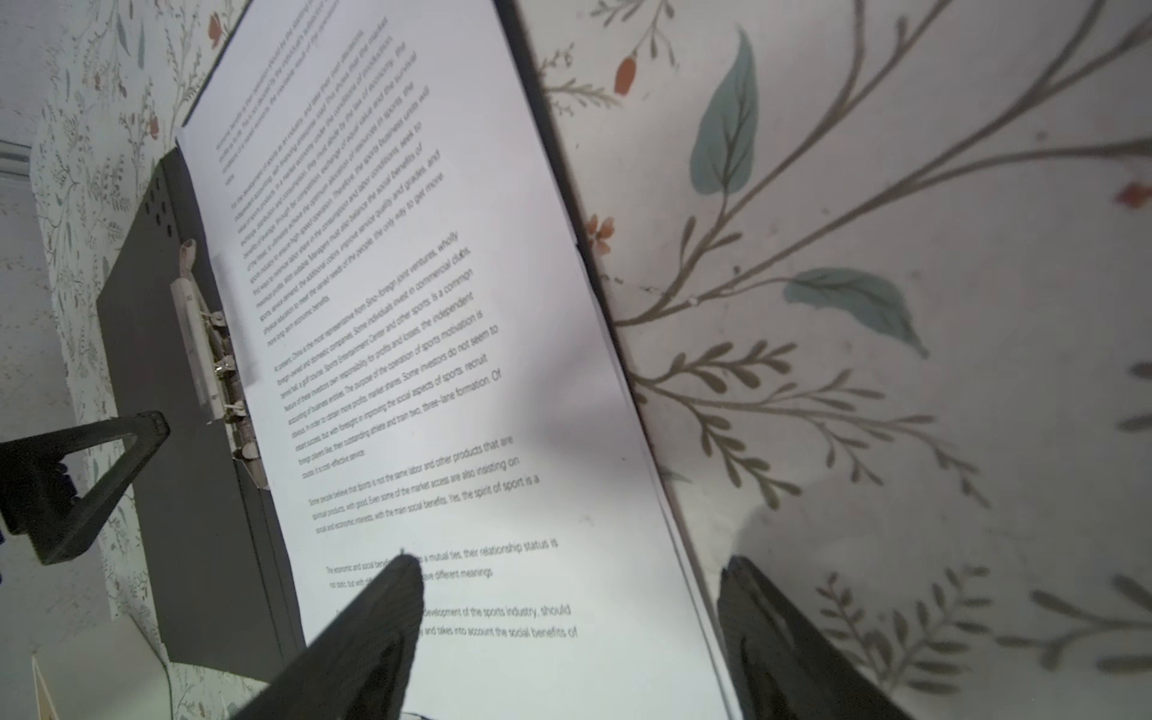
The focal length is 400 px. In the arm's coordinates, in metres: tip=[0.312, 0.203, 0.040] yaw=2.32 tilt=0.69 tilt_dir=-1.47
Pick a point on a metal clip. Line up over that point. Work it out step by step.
Metal clip: pixel (205, 349)
Where the gripper would land: (610, 540)
Gap right in the picture ≈ -0.211 m
Gap up in the picture ≈ 0.043 m
Picture right, in the arm's axes = (cos(yaw), sin(yaw)) = (cos(2.32), sin(2.32)) = (-0.681, 0.732)
Picture up, in the arm's axes = (-sin(yaw), cos(yaw)) = (-0.732, -0.681)
Move = gap right * picture right + gap up * picture up = -0.211 * (-0.681, 0.732) + 0.043 * (-0.732, -0.681) = (0.112, -0.184) m
Goal = tip + move = (0.312, 0.203) + (0.112, -0.184) = (0.424, 0.019) m
Length of the move = sqrt(0.112^2 + (-0.184)^2) = 0.215 m
Already lined up (within 0.02 m)? 0.215 >= 0.02, so no
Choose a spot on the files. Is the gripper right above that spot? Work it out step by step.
Files: pixel (436, 313)
Where the gripper would land: (610, 540)
Gap right in the picture ≈ -0.065 m
Gap up in the picture ≈ 0.059 m
Picture right, in the arm's axes = (cos(yaw), sin(yaw)) = (cos(2.32), sin(2.32)) = (-0.681, 0.732)
Picture up, in the arm's axes = (-sin(yaw), cos(yaw)) = (-0.732, -0.681)
Move = gap right * picture right + gap up * picture up = -0.065 * (-0.681, 0.732) + 0.059 * (-0.732, -0.681) = (0.001, -0.088) m
Goal = tip + move = (0.312, 0.203) + (0.001, -0.088) = (0.313, 0.115) m
Length of the move = sqrt(0.001^2 + (-0.088)^2) = 0.088 m
Lined up (within 0.02 m)? 0.088 >= 0.02, so no
